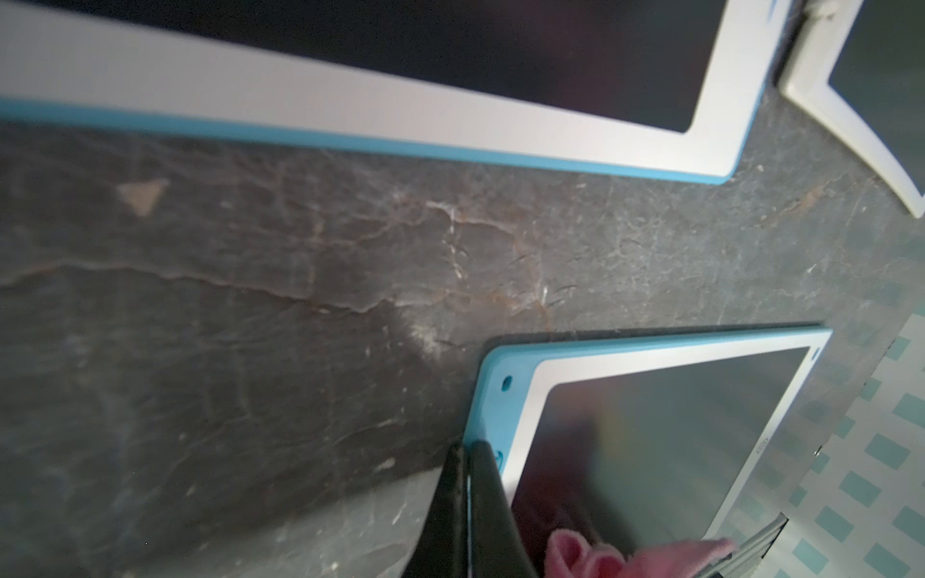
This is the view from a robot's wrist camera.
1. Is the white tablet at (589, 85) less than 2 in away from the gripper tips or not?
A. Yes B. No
B
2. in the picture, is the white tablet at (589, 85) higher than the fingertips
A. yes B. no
A
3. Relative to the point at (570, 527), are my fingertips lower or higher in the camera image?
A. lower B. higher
B
